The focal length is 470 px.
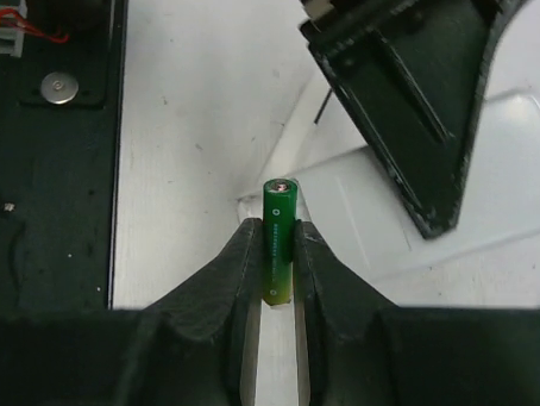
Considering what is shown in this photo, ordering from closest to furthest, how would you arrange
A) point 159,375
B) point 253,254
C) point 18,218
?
point 159,375 < point 253,254 < point 18,218

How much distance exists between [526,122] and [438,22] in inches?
1.90

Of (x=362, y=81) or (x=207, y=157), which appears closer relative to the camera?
(x=362, y=81)

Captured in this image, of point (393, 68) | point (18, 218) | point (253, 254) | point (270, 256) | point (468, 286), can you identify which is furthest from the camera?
point (468, 286)

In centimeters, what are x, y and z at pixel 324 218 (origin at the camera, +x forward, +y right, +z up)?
(18.8, 2.2, -0.6)

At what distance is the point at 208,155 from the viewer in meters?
0.41

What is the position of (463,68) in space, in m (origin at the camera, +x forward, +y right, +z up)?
(0.162, 0.069, 0.048)

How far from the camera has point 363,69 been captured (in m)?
0.17

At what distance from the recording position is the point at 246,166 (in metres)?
0.41

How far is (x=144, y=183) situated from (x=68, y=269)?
0.288 feet

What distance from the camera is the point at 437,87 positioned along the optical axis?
165mm

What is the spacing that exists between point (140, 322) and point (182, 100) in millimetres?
398

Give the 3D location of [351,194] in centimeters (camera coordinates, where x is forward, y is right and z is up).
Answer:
(18.5, 3.2, 0.3)

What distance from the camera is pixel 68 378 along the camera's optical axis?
3.2cm

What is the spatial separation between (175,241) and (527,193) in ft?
0.92

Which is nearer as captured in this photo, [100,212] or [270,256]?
[270,256]

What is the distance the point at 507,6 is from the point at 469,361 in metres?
0.15

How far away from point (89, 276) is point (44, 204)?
0.07 meters

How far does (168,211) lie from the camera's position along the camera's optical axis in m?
0.39

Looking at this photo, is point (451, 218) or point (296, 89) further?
point (296, 89)

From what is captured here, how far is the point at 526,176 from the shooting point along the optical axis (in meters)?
0.16

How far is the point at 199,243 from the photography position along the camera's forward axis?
0.39 metres

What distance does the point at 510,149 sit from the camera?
0.542 ft
